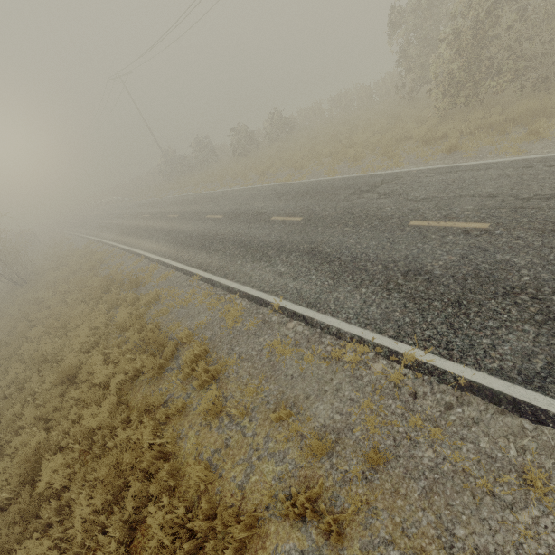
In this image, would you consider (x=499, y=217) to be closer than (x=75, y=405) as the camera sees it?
Yes

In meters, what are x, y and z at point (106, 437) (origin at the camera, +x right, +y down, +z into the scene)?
(-3.86, 3.60, 6.53)

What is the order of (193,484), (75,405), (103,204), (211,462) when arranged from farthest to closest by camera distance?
(103,204) > (75,405) > (211,462) > (193,484)

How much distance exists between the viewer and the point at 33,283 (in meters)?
21.1

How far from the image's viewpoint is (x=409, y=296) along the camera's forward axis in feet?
18.9

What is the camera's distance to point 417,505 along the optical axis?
11.4ft

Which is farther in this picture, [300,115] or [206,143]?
[206,143]

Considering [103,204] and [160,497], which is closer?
[160,497]

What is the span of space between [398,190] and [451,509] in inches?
333

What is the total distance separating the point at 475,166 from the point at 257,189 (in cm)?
1093

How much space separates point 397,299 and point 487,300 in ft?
4.85

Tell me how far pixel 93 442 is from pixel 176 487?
3006 mm

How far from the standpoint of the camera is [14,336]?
556 inches

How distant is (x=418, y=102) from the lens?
1677 cm

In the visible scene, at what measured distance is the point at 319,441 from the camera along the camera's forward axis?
442cm

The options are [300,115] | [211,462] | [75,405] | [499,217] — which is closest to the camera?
[211,462]

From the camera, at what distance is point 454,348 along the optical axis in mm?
4601

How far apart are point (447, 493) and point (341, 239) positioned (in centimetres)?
619

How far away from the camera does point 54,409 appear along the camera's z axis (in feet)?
26.0
